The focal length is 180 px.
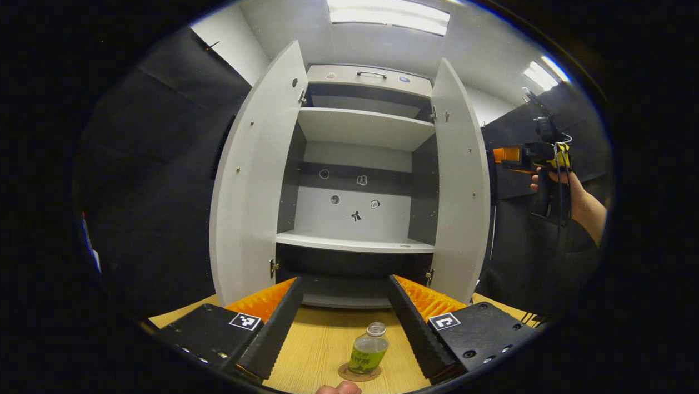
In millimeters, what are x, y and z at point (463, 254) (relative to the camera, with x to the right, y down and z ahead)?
(246, 138, 312)

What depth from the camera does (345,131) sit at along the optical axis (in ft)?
2.024

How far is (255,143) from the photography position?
0.263 metres

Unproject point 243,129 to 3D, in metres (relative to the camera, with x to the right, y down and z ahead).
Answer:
(-0.154, -0.112, 0.210)

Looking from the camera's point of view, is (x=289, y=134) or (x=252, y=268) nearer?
(x=252, y=268)

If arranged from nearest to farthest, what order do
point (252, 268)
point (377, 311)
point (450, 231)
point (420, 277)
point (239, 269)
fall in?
point (239, 269) < point (252, 268) < point (450, 231) < point (420, 277) < point (377, 311)

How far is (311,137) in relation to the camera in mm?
679

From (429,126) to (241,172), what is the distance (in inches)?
21.36

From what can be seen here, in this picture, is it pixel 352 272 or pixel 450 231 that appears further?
pixel 352 272

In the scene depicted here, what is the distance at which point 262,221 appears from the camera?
1.081ft

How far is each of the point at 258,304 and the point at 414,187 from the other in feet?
2.281

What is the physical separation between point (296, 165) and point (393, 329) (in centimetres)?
73.8

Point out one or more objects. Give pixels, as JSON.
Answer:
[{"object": "coaster", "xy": [359, 374]}, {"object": "desk", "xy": [319, 342]}, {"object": "bottle", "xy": [368, 350]}]

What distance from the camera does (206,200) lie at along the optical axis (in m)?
0.729

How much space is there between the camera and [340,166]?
28.04 inches

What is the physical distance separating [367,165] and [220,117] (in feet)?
2.962

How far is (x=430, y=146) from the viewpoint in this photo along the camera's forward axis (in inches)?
21.89

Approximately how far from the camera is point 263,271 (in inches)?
12.74
